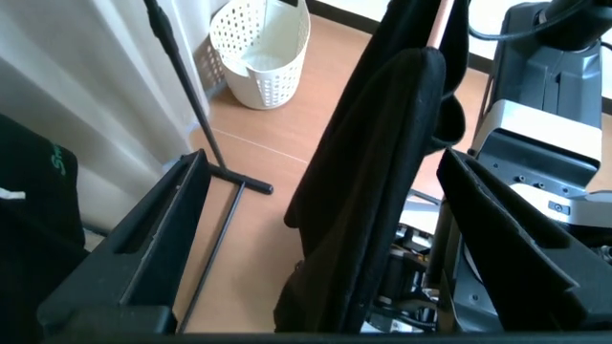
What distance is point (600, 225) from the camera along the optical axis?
363mm

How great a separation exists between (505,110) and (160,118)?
3.123 ft

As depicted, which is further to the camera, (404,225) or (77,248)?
(404,225)

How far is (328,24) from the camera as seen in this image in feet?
5.47

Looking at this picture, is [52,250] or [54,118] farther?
[54,118]

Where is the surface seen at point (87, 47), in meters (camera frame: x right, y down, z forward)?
(-0.453, -0.263, 0.644)

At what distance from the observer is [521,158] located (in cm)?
43.1

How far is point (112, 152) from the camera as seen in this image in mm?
811

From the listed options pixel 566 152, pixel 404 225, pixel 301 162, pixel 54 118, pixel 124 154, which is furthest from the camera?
pixel 301 162

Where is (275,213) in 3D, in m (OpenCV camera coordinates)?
(-0.110, 0.170, 1.271)

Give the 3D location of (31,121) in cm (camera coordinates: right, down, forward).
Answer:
(-49.5, -9.2, 55.7)

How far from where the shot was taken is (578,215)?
386 mm

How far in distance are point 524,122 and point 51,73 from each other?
32.10 inches

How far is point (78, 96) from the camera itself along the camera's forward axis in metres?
0.67

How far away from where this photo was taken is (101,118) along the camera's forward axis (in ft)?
2.50

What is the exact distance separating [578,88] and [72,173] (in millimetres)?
868

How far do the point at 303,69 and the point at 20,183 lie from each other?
131.3 cm

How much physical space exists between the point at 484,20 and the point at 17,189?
67.34 inches

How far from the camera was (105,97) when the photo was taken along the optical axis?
765 millimetres

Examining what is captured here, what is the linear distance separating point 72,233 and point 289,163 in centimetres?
92.0

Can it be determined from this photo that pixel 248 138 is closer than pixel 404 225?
No

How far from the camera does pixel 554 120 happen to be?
0.43 meters

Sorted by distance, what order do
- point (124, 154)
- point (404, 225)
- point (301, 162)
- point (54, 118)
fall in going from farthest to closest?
1. point (301, 162)
2. point (404, 225)
3. point (124, 154)
4. point (54, 118)
